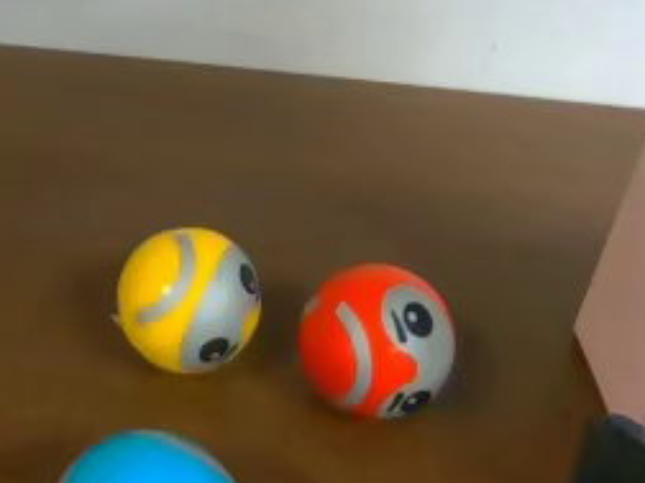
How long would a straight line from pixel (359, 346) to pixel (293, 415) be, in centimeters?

4.8 cm.

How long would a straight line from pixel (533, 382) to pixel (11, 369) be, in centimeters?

22.3 cm.

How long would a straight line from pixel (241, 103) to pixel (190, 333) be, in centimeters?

28.9 cm.

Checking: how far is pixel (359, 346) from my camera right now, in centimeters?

31.7 cm.

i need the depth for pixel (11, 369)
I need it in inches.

13.3 in.

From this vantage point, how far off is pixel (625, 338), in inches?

14.6 in.

